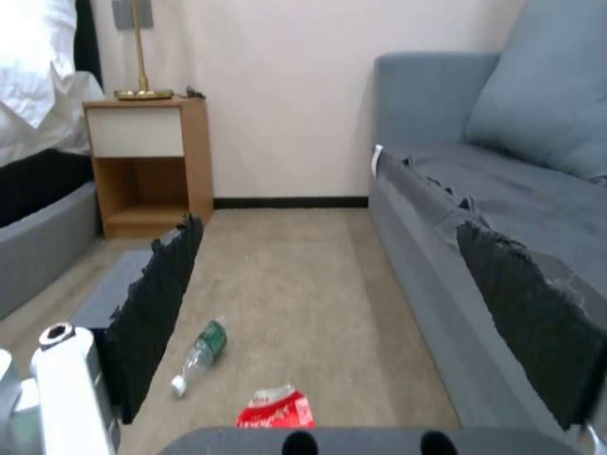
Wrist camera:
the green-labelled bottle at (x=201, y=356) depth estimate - 71.3 cm
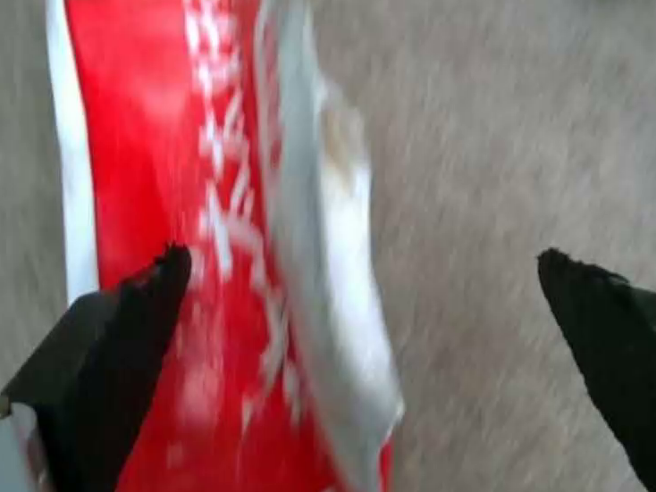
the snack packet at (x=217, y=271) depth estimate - 13.3 cm
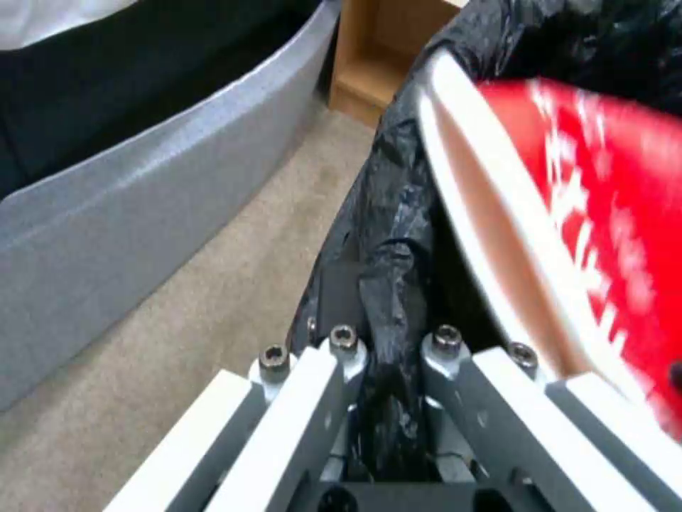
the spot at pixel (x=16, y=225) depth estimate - 33.2 cm
